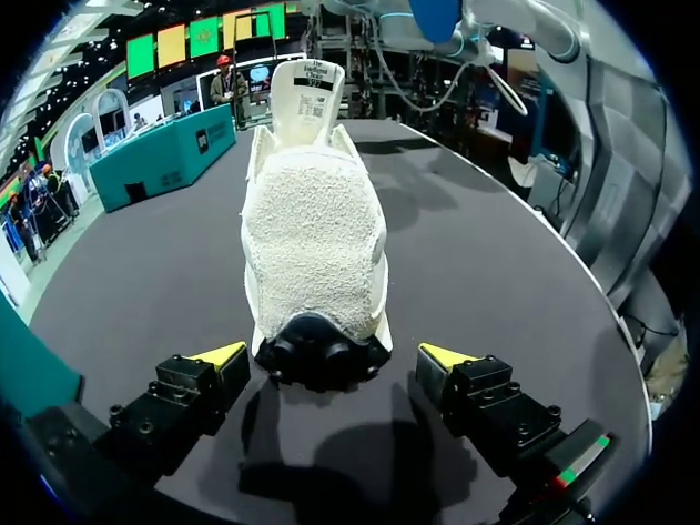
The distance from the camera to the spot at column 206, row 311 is 16.8 centimeters.
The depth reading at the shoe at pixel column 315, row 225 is 10.1 centimeters.
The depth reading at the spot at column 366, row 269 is 10.4 centimeters.
